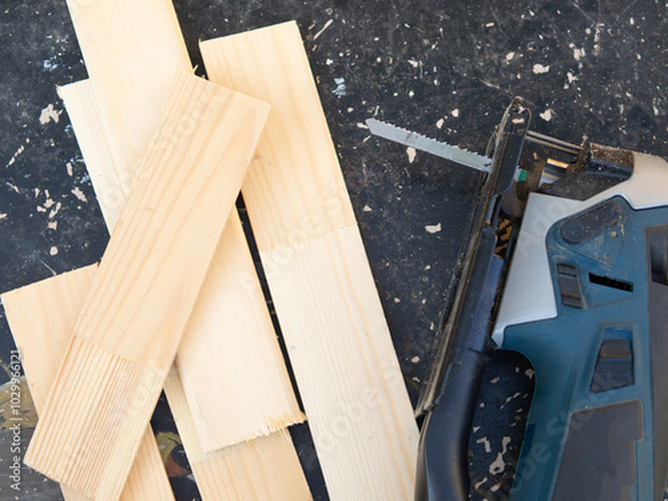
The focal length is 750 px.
width check, the wooden plank seen at (x=218, y=318) vs 77 mm: is it wider
No

How long is the wooden plank seen at (x=218, y=318), measured along its longest visible side?
211 mm

I'm about to grab the serrated blade teeth. How wide is it?
7 mm

How far does the camera sit from the serrated blade teeth?
390 mm

